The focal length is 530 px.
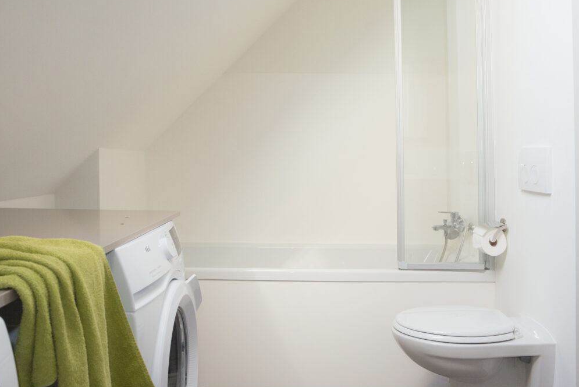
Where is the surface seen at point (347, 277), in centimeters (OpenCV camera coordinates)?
(28, 40, 253)

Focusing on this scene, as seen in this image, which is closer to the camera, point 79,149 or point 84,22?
point 84,22

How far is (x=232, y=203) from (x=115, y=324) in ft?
7.81

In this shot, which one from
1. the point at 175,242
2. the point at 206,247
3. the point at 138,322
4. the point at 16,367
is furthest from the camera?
the point at 206,247

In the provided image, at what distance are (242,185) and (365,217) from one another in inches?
32.9

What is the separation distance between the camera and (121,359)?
1.13 m

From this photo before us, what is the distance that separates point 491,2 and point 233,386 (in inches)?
84.7

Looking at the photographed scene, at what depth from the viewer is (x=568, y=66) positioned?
1.77 meters

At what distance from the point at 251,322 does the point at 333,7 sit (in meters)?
2.08

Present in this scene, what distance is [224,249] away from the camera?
3441mm

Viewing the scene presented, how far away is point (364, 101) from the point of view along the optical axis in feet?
11.3

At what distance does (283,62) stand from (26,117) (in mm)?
2068

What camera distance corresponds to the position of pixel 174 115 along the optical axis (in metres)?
3.32

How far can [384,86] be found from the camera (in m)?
3.44

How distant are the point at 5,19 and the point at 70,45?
33 centimetres

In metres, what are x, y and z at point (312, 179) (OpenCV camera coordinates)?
(0.15, -0.09, 3.48)

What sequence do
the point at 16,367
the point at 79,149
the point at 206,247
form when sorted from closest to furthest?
the point at 16,367
the point at 79,149
the point at 206,247

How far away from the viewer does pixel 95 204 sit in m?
2.55

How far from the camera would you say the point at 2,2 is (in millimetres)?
1123

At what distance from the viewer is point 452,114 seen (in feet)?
8.22

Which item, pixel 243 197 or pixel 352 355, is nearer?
pixel 352 355

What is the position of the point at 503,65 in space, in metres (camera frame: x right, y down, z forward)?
(0.93, -0.56, 2.32)

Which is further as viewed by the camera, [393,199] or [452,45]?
[393,199]
